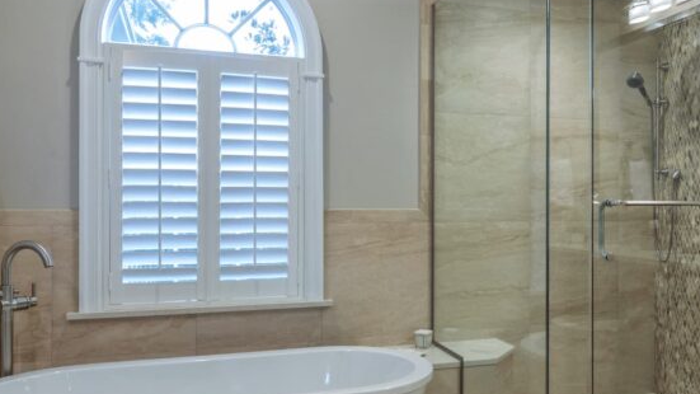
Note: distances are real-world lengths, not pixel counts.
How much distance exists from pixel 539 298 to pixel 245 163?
151 centimetres

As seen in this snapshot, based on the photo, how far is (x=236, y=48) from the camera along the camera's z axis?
3.35 metres

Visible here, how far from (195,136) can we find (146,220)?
44cm

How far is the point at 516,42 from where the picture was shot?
2.74m

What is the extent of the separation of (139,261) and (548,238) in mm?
1833

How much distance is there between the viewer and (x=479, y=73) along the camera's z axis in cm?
307

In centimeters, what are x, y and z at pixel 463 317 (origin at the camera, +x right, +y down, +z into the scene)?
(55, 58, 315)

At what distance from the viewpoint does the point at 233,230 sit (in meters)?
3.21

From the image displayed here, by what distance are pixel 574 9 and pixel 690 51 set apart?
61 cm

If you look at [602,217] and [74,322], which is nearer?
[602,217]

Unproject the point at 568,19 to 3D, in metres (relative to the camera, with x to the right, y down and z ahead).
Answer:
(0.84, -0.68, 2.45)

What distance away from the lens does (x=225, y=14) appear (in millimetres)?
3365

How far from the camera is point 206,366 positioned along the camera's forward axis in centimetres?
296

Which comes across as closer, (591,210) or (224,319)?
(591,210)

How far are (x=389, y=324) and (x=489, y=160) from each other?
1016 millimetres

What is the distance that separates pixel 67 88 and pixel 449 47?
69.6 inches

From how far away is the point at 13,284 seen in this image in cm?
306

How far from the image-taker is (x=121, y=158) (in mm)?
3118

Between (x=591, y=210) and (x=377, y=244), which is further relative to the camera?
(x=377, y=244)

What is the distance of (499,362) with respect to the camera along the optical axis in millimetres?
2855

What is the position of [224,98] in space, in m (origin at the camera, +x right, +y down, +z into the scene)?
(-0.57, -0.46, 3.21)
